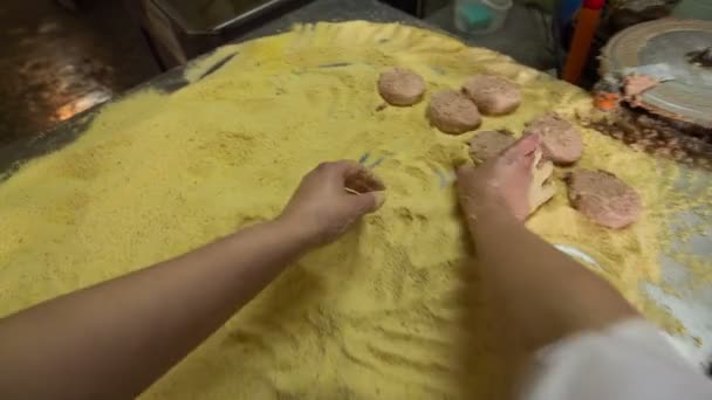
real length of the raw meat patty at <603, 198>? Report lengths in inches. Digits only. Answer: 3
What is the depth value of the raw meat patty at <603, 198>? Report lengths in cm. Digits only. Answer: 72
